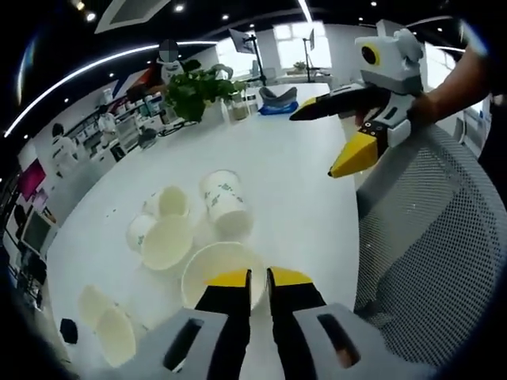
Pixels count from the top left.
Side to side, the width of the white paper cup at pixel column 220, row 186 is about 5.4 cm.
The maximum extent of the white paper cup at pixel column 220, row 186 is roughly 10.7 cm.
